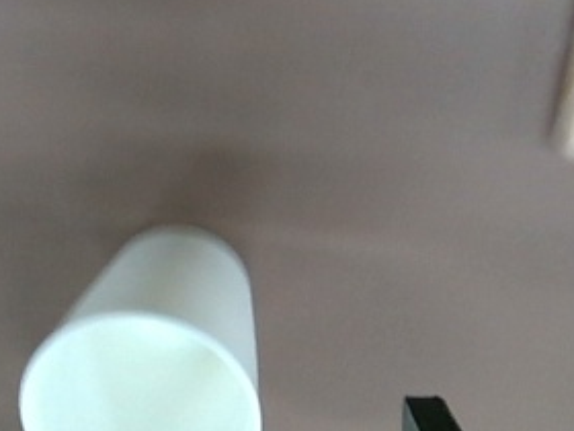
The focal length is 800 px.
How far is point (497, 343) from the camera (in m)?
0.307
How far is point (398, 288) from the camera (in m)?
0.305
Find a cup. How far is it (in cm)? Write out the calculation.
Position in the image: (142, 417)
Edges: (20, 384), (255, 366)
Size in pixels = √((255 − 20)² + (384 − 366)²) = 236 px
Real size ≈ 7.5 cm
Distance from the camera = focal length × real size / size in pixels = 800 × 7.5 / 236 = 25.4 cm
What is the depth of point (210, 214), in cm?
30.5
